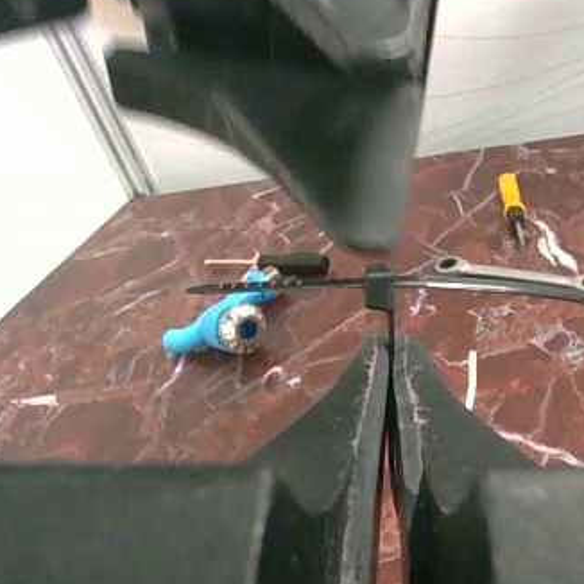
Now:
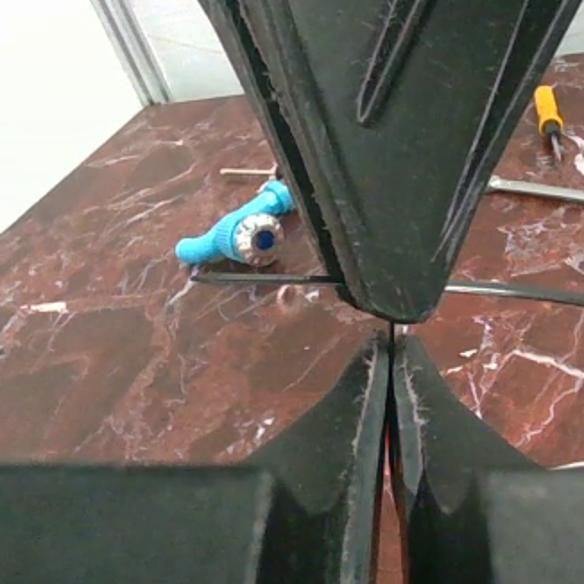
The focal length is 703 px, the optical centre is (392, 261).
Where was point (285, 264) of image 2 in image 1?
[268, 351]
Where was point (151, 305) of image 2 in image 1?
[139, 396]
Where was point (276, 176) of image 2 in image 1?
[258, 266]
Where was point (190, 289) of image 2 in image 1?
[177, 379]
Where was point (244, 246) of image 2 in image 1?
[229, 336]
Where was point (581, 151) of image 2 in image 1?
[543, 234]
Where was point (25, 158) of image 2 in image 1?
[15, 253]
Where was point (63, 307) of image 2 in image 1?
[53, 400]
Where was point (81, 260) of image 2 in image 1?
[70, 353]
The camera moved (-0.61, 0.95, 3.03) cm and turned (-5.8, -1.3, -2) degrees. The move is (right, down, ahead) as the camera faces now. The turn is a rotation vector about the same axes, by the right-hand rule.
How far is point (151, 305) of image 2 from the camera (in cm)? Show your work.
Match in image 1: (139, 396)
Lens distortion: small
Without the rotation = (139, 396) rotated by (5.8, 1.3, 2) degrees = (157, 314)
Shift in y = 314 - 305 = 9 px, too small to triangulate
Depth by eye ≈ 51.3 cm
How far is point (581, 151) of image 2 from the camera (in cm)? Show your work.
Match in image 1: (543, 234)
Lens distortion: small
Without the rotation = (543, 234) rotated by (5.8, 1.3, 2) degrees = (563, 168)
Shift in x = 563 - 581 = -18 px
Pixels from centre = 563 - 392 = 171 px
Depth = (focal length · move right - pixels from centre · move ahead) / shift = (703 · (-0.61) - 171 · 3.03) / (-18) = (-428.83 - 518.13) / (-18) = -946.96 / (-18) = 52.6 cm
